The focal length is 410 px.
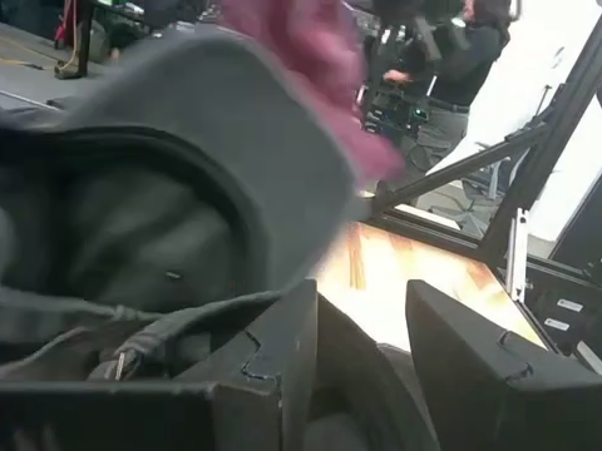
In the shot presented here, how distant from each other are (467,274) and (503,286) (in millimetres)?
61

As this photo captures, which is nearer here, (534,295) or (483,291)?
(483,291)

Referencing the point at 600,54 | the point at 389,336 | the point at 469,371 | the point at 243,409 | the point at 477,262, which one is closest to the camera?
the point at 243,409

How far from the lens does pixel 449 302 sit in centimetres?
8.7

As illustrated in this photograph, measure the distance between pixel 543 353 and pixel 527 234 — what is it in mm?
632

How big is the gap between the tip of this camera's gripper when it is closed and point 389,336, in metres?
0.309

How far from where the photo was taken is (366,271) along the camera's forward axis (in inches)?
20.03

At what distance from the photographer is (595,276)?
2.277 ft

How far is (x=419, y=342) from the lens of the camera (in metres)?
0.092

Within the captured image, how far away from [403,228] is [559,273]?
0.943ft

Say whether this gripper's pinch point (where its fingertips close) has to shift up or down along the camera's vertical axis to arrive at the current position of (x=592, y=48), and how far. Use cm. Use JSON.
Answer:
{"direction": "up", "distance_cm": 26.7}

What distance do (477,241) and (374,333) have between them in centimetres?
38.8

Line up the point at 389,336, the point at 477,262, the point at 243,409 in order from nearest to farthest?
the point at 243,409, the point at 389,336, the point at 477,262

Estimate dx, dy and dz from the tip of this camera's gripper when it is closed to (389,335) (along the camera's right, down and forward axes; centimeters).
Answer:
(7.1, 8.9, 28.9)

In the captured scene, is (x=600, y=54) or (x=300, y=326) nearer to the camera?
(x=300, y=326)

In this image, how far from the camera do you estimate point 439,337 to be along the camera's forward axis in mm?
80

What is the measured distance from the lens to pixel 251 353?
2.60 inches

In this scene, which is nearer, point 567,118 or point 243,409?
point 243,409

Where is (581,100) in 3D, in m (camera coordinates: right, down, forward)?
(0.400, -0.178, 0.551)

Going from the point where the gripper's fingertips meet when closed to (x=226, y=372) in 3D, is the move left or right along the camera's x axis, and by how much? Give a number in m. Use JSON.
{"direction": "left", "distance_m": 0.028}

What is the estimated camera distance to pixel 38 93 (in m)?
3.246

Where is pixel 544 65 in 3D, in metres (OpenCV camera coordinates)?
(2.129, -1.396, 3.393)

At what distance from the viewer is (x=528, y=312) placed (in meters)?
0.544

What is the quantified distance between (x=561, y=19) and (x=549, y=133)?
11.843ft

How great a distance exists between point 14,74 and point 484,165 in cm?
404.2

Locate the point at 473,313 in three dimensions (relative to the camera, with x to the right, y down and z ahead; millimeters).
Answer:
(35, 18, 81)

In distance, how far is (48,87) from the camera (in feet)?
11.262
